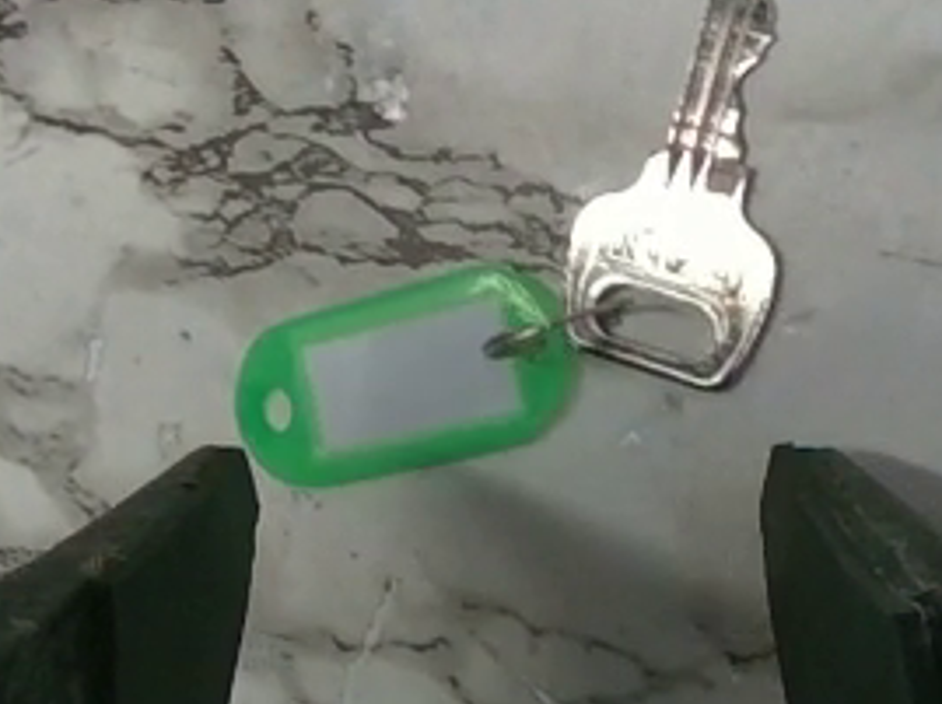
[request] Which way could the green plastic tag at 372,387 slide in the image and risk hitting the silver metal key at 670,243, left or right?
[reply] Right.
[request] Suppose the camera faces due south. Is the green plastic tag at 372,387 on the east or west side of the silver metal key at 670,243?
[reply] East.
